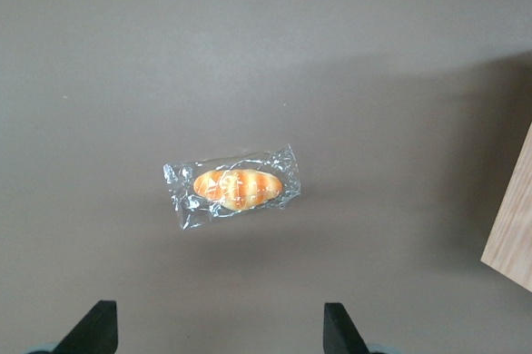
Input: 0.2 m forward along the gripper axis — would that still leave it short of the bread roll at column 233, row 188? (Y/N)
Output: Y
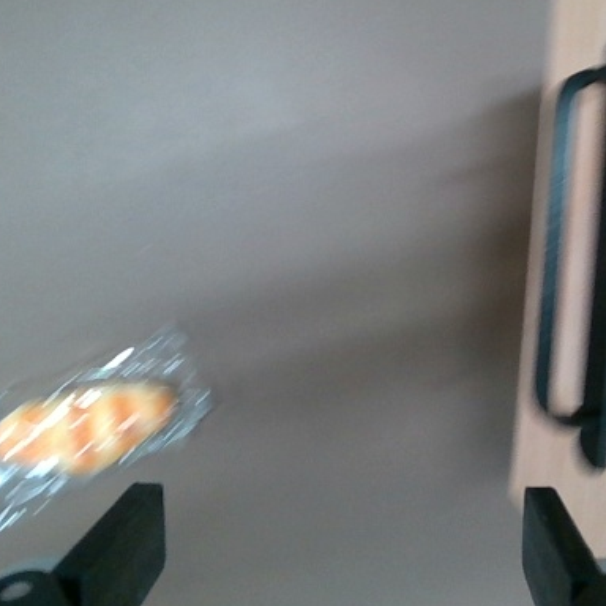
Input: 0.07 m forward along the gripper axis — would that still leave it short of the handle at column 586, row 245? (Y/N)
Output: Y
